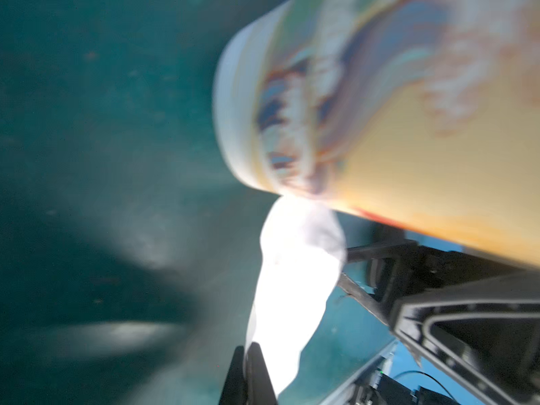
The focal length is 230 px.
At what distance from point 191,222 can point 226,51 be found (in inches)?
2.23

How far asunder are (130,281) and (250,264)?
5.6 cm

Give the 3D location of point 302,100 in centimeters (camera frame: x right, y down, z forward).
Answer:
(0.7, -2.3, 5.7)

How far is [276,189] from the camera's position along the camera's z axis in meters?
0.079

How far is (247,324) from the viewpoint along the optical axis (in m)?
0.119

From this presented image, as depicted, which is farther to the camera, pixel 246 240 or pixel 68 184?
pixel 246 240

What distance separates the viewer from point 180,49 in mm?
67

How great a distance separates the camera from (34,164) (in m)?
0.047

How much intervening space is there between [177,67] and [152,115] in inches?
0.62

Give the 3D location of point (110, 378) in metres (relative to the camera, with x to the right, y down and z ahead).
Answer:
(-0.053, 0.055, 0.068)

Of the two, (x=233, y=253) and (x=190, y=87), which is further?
(x=233, y=253)

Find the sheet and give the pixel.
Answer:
(292,287)

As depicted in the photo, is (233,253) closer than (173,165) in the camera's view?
No

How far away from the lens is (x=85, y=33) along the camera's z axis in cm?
5.0

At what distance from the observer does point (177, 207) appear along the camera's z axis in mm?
75

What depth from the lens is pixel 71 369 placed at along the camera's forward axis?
0.059 m

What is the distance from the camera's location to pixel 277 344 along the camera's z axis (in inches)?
5.23

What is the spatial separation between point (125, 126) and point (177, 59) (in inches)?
0.98
